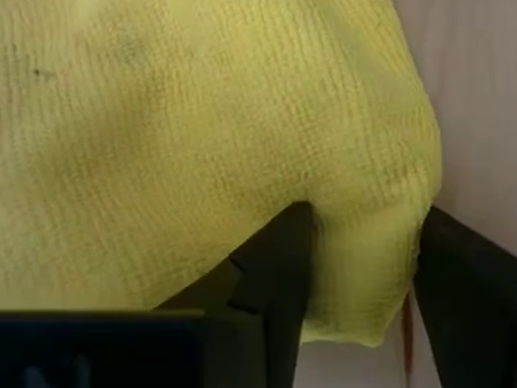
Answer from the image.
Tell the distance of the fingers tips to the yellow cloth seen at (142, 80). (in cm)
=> 6.6cm
